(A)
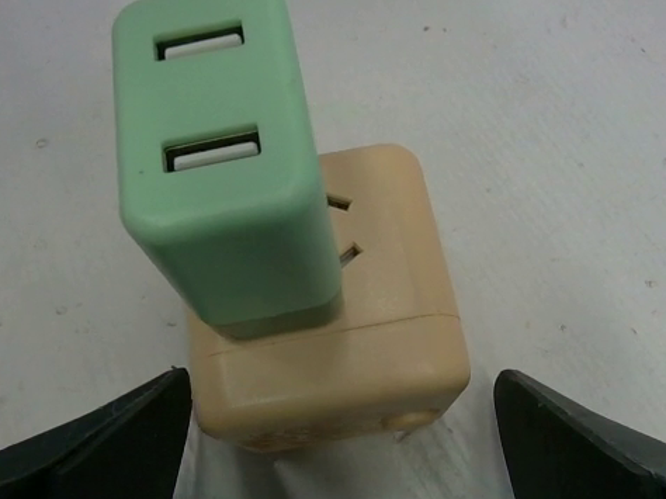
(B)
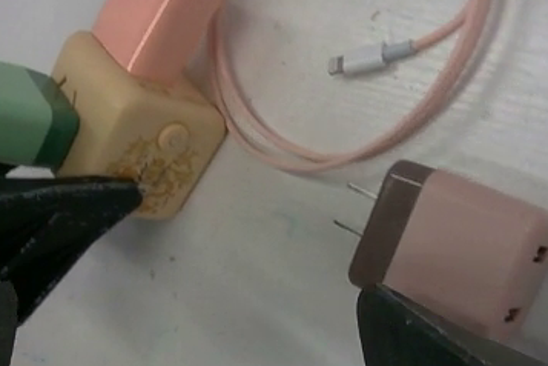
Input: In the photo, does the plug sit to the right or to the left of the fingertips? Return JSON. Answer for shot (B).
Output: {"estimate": "right"}
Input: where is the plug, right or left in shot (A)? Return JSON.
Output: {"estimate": "left"}
